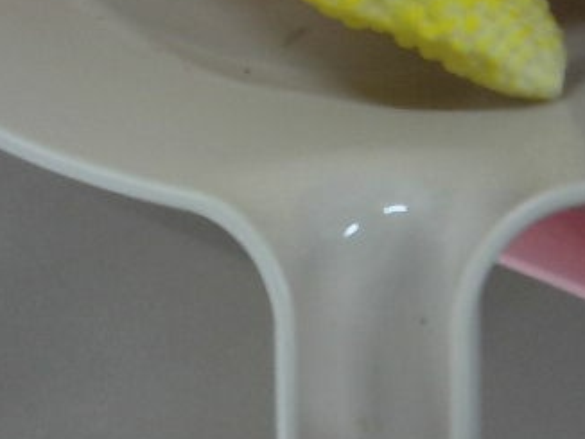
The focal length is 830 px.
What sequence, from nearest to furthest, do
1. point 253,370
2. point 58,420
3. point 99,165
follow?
point 99,165 → point 253,370 → point 58,420

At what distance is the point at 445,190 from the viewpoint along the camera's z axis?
0.117m

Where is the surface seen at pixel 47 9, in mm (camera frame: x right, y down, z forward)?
(-42, -36, 145)

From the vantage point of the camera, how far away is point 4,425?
0.508 m

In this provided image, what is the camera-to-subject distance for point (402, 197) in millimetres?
118

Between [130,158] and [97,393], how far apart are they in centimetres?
39.7

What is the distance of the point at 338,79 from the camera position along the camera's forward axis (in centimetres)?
14.4

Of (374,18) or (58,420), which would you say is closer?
(374,18)

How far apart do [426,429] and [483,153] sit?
40 mm

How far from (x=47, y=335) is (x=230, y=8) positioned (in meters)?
0.375

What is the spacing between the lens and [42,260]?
1.558 feet

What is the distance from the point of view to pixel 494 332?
0.421 m

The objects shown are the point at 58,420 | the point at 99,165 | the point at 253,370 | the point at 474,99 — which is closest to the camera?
the point at 99,165

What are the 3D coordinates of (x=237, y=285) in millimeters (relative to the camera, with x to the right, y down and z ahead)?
(-29, 36, 449)

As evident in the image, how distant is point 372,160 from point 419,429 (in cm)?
3.9

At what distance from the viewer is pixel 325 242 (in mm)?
115

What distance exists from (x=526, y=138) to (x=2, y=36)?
82 millimetres

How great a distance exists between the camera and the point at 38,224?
0.470 metres

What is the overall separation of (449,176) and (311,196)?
0.020m

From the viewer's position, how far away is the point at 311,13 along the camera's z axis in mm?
147

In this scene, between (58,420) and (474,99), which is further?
(58,420)

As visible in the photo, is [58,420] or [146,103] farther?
[58,420]

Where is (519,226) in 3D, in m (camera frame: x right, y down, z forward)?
(0.029, 0.001, 0.106)
